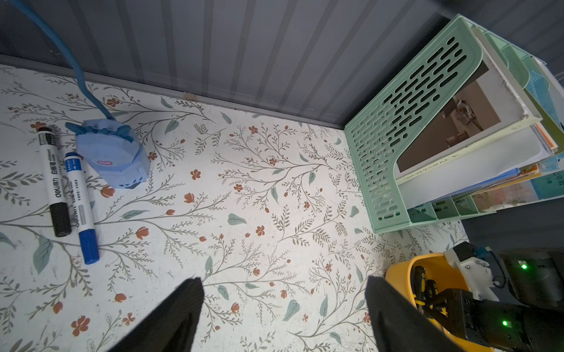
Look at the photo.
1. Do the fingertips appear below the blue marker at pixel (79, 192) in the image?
Yes.
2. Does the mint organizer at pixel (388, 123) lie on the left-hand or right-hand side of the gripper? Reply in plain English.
To grasp the mint organizer at pixel (388, 123), the jaws have to slide right.
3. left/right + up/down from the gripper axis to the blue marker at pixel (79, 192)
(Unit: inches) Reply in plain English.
The alignment correction needed for the blue marker at pixel (79, 192) in the gripper's frame is 10.1 inches left and 1.7 inches down.
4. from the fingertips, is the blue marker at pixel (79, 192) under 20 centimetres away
no
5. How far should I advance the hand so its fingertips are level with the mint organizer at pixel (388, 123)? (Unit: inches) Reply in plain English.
The mint organizer at pixel (388, 123) lies ahead of the gripper tips, along the gripper axis, by 13.1 inches.
